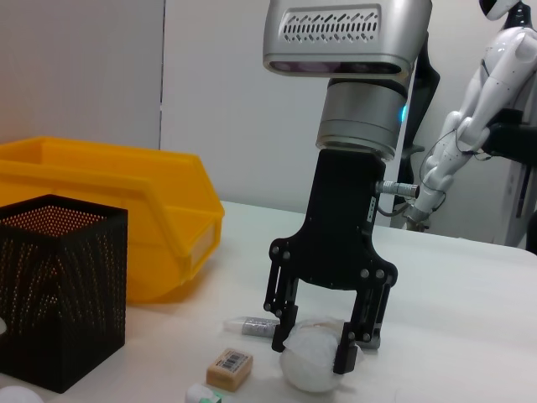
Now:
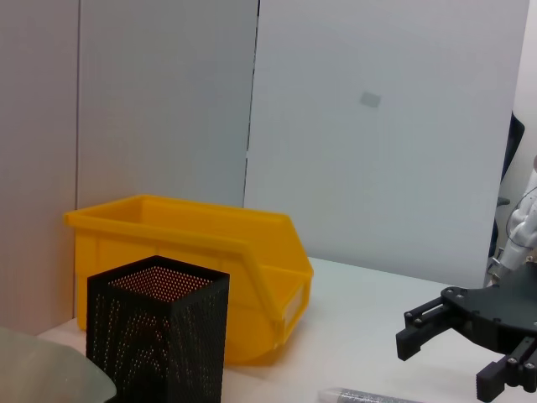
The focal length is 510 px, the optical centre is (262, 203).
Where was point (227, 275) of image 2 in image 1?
[125, 211]
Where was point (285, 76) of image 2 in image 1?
[198, 15]
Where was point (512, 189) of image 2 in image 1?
[426, 136]
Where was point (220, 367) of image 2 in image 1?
[122, 302]
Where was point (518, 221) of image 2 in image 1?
[432, 166]
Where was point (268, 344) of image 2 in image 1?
[175, 280]
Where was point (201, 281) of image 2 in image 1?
[97, 218]
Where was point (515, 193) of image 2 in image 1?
[429, 140]
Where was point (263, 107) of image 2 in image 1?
[175, 47]
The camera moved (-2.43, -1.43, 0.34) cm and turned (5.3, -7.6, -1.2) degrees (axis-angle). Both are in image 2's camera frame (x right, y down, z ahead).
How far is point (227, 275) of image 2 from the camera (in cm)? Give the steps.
Match in image 1: (125, 211)
Lens distortion: small
Without the rotation = (125, 211) rotated by (-5.3, 7.6, 1.2) degrees = (194, 256)
Disparity in x = 194 − 227 = -33 px
Pixels from centre = 194 − 262 = -68 px
Depth = (focal length × move right − pixels from centre × move ahead) / disparity = (510 × (-2.43) − (-68) × 0.34) / (-33) = (-1239.3 − (-23.12)) / (-33) = -1216.18 / (-33) = 36.9 cm
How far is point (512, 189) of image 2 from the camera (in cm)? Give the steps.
Match in image 1: (426, 136)
Lens distortion: small
Without the rotation = (426, 136) rotated by (-5.3, 7.6, 1.2) degrees = (504, 186)
Disparity in x = 504 − 512 = -8 px, too small to triangulate
Depth by eye ≈ 253.6 cm
